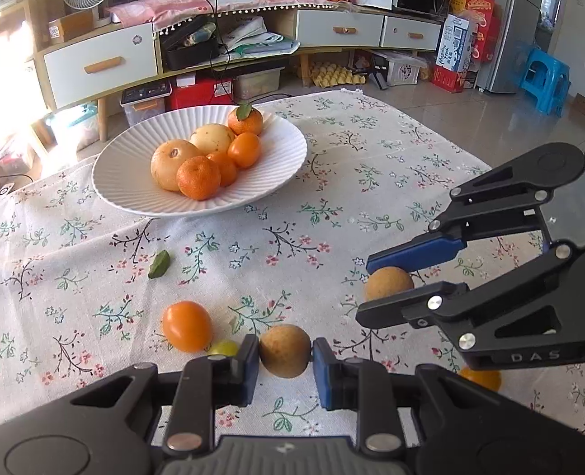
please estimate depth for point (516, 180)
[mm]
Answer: 149 millimeters.
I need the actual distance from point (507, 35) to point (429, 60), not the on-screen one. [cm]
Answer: 59.8 centimeters.
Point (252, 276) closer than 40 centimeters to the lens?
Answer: Yes.
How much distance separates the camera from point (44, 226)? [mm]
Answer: 280 millimeters.
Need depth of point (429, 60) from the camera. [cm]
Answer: 161.7 centimeters.
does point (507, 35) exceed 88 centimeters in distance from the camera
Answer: Yes.
